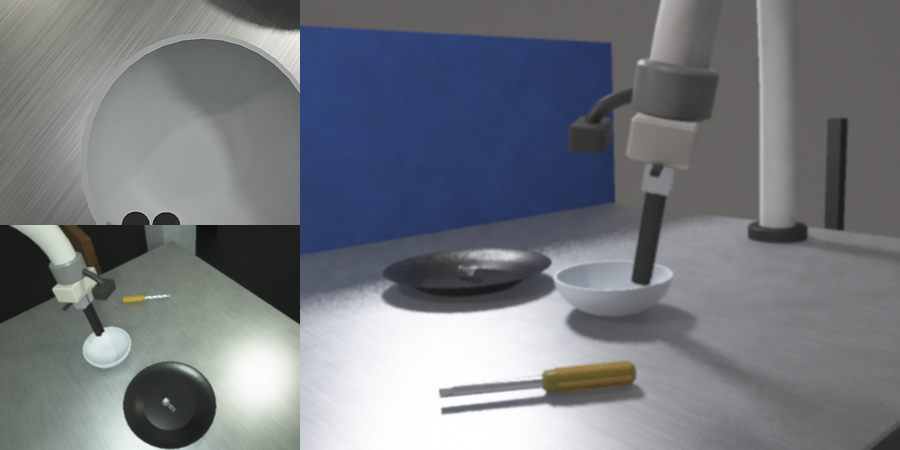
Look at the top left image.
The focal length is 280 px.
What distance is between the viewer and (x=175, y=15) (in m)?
0.18

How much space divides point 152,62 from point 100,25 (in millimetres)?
48

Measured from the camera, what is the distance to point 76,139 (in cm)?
16.5

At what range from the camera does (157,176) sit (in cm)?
16.5

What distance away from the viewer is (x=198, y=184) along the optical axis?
0.550 feet

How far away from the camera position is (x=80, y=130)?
16.6 centimetres

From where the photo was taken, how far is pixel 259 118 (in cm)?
16.7

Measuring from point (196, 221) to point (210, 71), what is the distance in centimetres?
8.8

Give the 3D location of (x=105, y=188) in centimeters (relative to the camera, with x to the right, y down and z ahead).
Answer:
(-2.3, 3.9, 14.4)

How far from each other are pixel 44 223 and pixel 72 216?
16mm

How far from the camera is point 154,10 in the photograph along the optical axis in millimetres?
177

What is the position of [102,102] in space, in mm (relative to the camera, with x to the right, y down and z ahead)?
(-23, -5, 135)

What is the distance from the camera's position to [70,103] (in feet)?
0.55

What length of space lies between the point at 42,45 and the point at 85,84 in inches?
1.33

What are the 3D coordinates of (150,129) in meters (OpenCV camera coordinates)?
(0.000, 0.010, 0.167)

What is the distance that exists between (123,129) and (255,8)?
0.12 m

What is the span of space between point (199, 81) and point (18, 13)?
0.11 m

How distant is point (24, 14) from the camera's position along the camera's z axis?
167 millimetres
